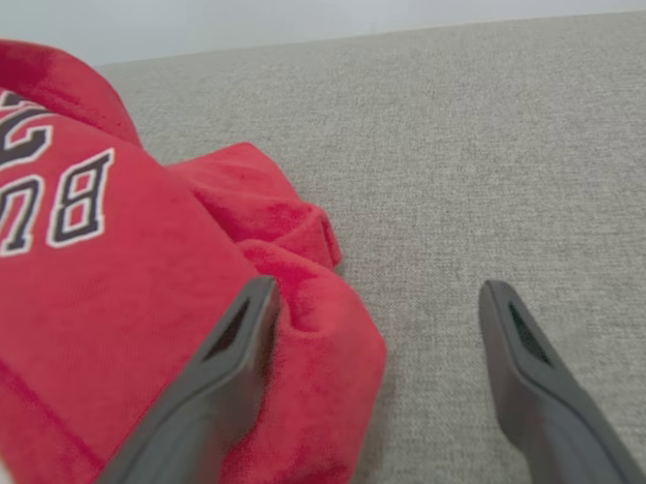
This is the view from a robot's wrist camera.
3D distance between pixel (642, 118) and pixel (430, 43): 13.4 cm
pixel (297, 411) or pixel (576, 74) nearer camera: Pixel (297, 411)
pixel (297, 411) → pixel (218, 265) length: 3.5 cm
